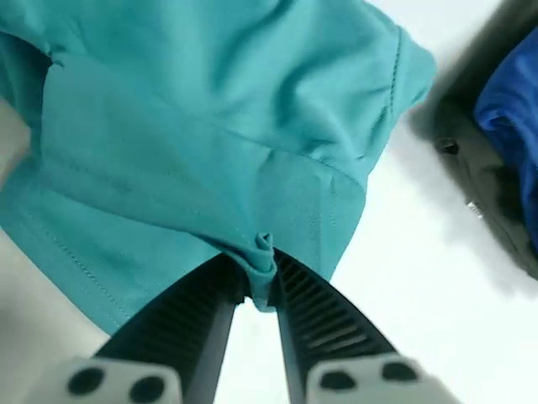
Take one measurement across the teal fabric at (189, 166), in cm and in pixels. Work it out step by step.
Real span ~ 17.9 cm
Edges: (20, 166), (373, 166)
Apparent span = 373 - 20 = 353 px
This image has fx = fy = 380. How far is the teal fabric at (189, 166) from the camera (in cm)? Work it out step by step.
Depth = focal length * real span / apparent span = 380 * 17.9 / 353 = 19.3 cm
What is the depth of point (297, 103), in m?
0.200
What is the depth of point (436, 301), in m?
0.242
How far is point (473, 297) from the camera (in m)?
0.249
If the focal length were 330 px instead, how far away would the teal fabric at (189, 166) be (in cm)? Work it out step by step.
Depth = focal length * real span / apparent span = 330 * 17.9 / 353 = 16.7 cm
